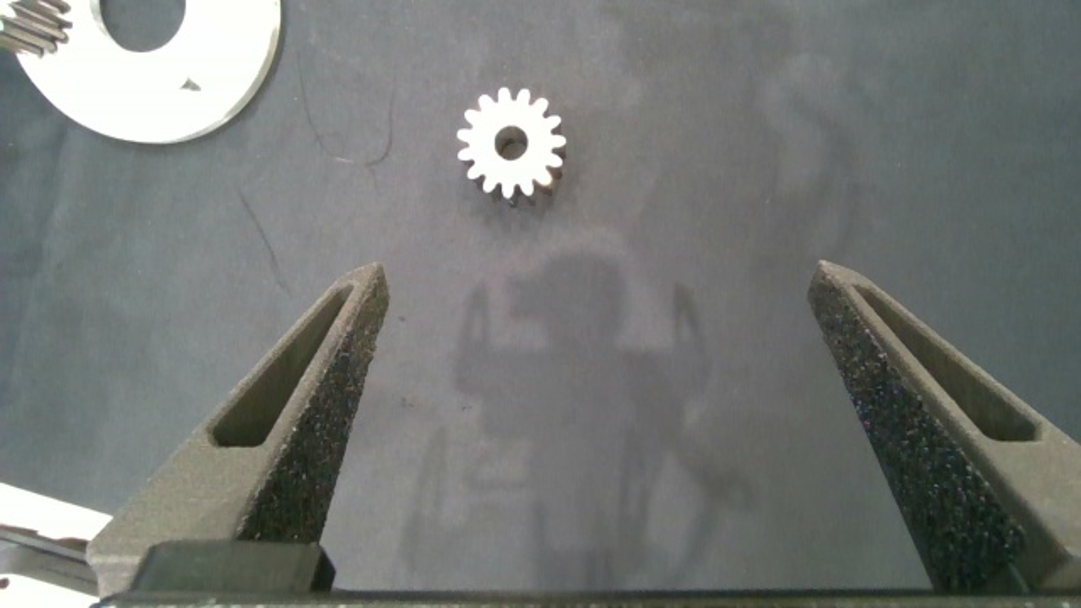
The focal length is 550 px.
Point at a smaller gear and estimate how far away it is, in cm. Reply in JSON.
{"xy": [512, 137], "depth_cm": 26.4}
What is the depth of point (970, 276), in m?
0.28
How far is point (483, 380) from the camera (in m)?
0.29
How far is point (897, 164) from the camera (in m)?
0.27
